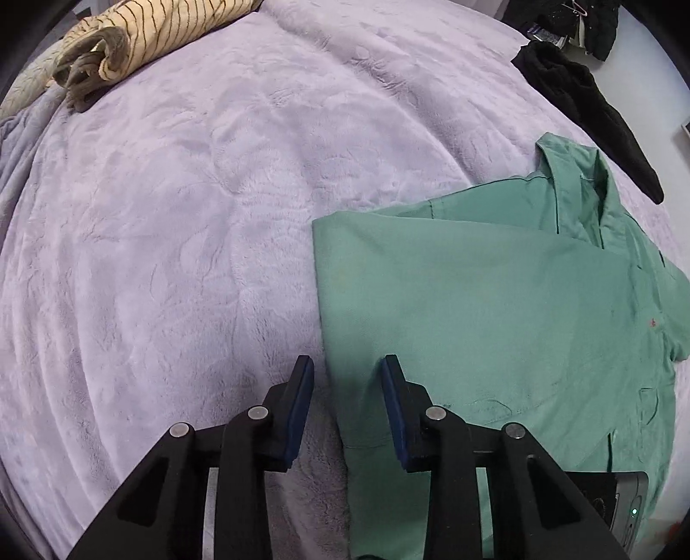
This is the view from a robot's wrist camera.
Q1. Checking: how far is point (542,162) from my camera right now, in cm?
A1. 19

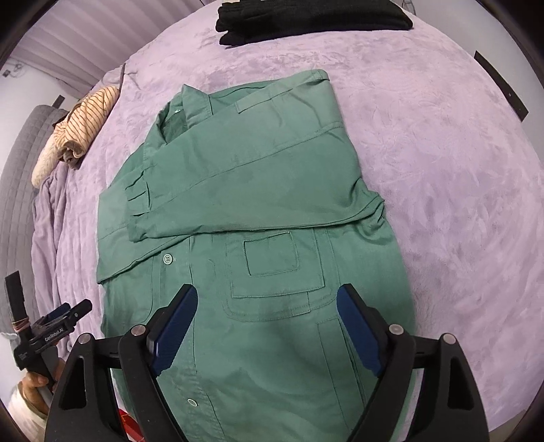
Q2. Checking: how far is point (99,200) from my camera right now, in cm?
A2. 34

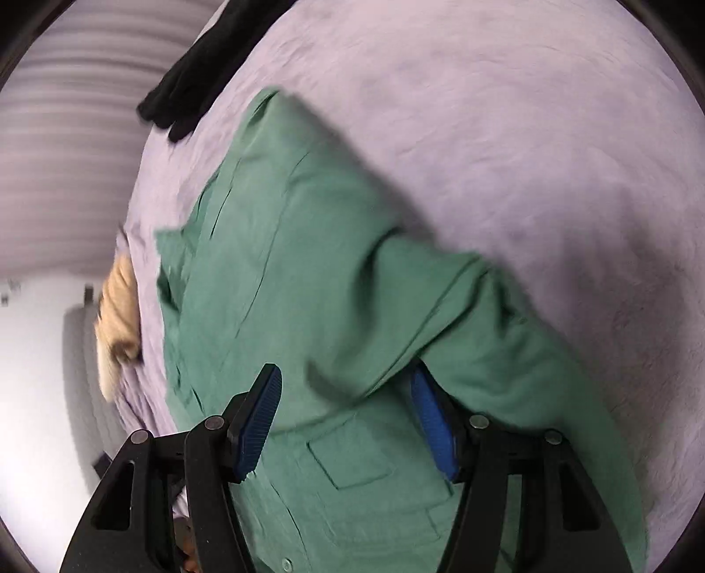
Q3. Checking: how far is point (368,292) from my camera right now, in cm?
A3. 11

